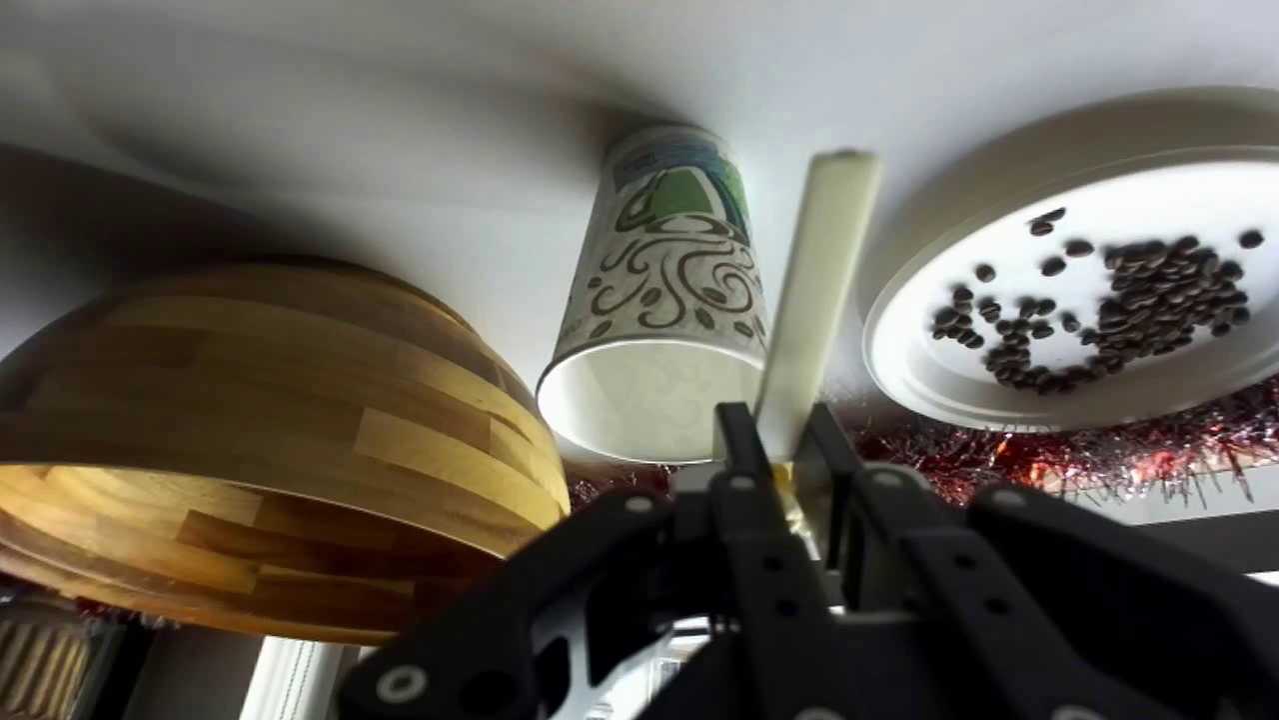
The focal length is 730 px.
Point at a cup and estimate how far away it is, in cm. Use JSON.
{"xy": [663, 328], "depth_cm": 22.3}
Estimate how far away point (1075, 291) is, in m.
0.360
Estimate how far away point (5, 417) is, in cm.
26.6
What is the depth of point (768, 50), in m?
0.261
